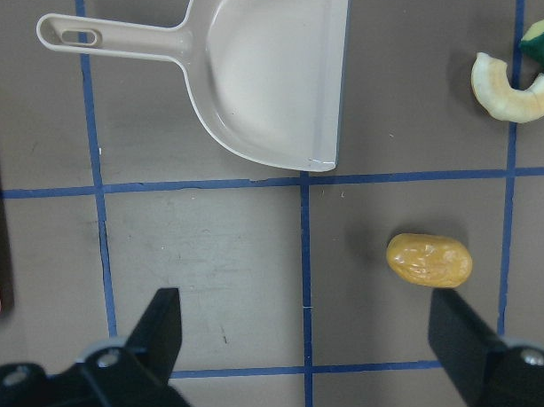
Query: At what distance from the camera does pixel <260, 201> appear? (in millimeters)
Result: 480
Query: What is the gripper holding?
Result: nothing
Query: Distance of pixel <398, 309> relative to the dustpan seen at <268, 74>? (in millimeters)
Result: 315
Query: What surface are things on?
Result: grey surface with a blue line grid
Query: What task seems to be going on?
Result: tidying or sweeping up small items
